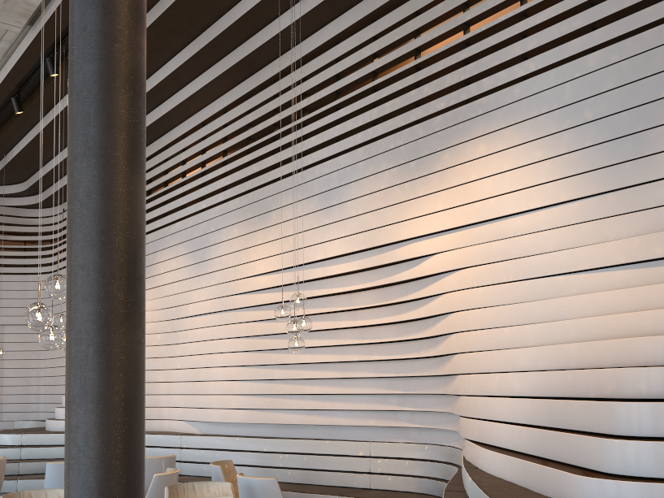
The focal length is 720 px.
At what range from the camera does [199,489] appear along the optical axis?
565cm

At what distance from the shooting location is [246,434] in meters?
8.90

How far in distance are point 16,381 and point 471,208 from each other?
1160 cm

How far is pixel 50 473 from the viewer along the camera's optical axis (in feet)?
24.1

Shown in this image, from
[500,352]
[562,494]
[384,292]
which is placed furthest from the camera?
[384,292]

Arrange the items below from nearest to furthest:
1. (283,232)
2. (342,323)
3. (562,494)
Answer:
1. (562,494)
2. (342,323)
3. (283,232)

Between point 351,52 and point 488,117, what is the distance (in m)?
2.28

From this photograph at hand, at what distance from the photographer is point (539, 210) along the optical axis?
5659mm

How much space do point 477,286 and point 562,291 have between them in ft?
2.66

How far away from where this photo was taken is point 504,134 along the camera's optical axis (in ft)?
19.7

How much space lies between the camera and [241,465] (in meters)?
8.75

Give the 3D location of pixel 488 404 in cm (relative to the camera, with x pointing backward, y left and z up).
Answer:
(-537, -119, -118)

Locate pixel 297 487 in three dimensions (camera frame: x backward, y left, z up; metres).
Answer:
(-8.00, 0.39, -2.73)

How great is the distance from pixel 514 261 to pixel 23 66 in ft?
24.8

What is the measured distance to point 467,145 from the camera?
20.6 ft

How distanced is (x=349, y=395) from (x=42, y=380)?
891cm

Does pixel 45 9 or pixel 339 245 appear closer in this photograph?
pixel 339 245

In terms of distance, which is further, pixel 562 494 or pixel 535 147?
pixel 535 147

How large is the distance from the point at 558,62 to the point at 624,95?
26.9 inches

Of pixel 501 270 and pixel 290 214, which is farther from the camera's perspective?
pixel 290 214

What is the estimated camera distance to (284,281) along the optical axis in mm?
8231

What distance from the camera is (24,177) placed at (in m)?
14.4

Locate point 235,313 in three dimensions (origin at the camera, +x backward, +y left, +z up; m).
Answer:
(-9.01, 1.22, -0.81)
